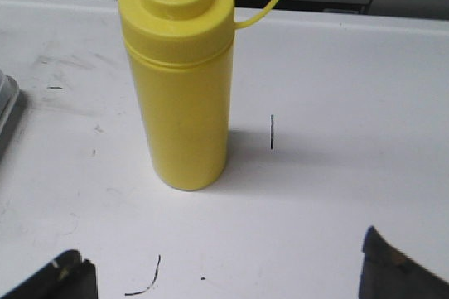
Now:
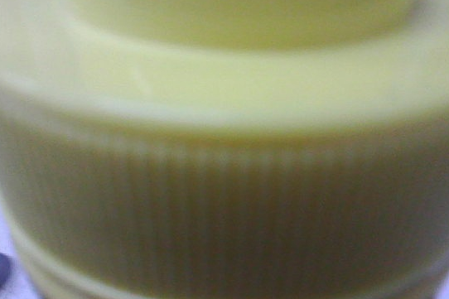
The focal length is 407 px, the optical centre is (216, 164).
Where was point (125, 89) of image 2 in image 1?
out of view
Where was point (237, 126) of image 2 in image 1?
out of view
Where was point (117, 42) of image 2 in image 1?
out of view
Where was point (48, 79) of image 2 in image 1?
out of view
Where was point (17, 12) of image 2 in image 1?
out of view
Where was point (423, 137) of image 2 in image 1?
out of view
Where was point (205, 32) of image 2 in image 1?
out of view
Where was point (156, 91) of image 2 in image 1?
out of view
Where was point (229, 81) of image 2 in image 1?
out of view
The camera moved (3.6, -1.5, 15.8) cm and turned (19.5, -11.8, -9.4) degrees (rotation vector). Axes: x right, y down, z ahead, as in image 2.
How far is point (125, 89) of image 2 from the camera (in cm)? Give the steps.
Same point in image 1: out of view, so can't triangulate
Depth by eye: about 15.3 cm
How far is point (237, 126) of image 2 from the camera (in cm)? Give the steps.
Same point in image 1: out of view, so can't triangulate
Depth by eye: about 13.5 cm
